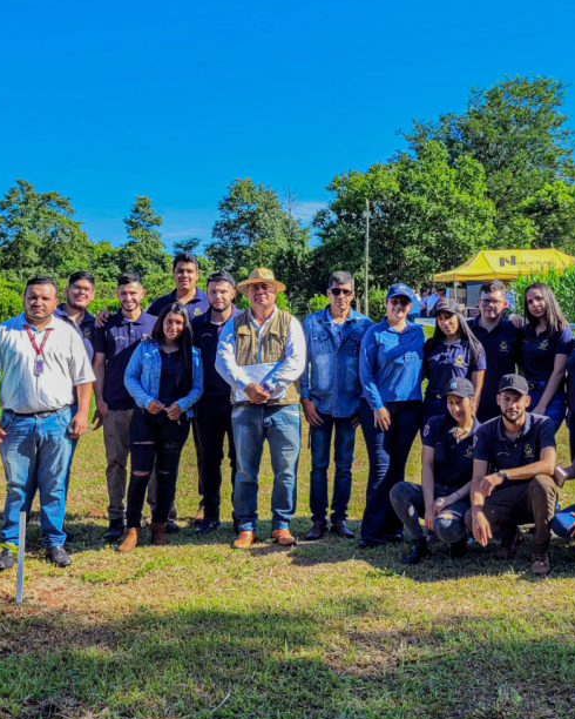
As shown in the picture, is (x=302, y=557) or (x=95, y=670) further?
(x=302, y=557)

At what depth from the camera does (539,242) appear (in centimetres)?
4736

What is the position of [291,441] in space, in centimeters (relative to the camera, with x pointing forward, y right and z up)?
(575, 3, -60)

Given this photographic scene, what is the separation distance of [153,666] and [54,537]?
2.03 m

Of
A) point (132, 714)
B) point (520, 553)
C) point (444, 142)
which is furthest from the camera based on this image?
point (444, 142)

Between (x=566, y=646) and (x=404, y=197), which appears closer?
(x=566, y=646)

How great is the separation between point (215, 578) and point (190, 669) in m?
1.32

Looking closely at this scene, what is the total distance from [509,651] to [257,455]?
2505mm

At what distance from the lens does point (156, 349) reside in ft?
19.3

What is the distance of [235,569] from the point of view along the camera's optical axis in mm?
5288

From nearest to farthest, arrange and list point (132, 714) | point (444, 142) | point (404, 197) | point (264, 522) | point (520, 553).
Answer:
point (132, 714) → point (520, 553) → point (264, 522) → point (404, 197) → point (444, 142)

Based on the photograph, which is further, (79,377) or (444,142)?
(444,142)

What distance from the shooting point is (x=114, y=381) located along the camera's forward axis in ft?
20.7

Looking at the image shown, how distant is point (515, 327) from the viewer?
6.16m

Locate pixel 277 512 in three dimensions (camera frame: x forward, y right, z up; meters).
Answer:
(5.88, -0.07, -1.15)

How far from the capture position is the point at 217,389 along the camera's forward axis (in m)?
6.17

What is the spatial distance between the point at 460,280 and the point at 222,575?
27995mm

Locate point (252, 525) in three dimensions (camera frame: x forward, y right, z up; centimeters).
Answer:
(589, -26, -124)

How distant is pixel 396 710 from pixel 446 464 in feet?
7.82

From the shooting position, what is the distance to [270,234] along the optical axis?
60212mm

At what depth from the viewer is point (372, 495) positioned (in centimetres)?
573

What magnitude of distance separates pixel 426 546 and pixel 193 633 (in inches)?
75.1

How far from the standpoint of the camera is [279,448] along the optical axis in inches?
227
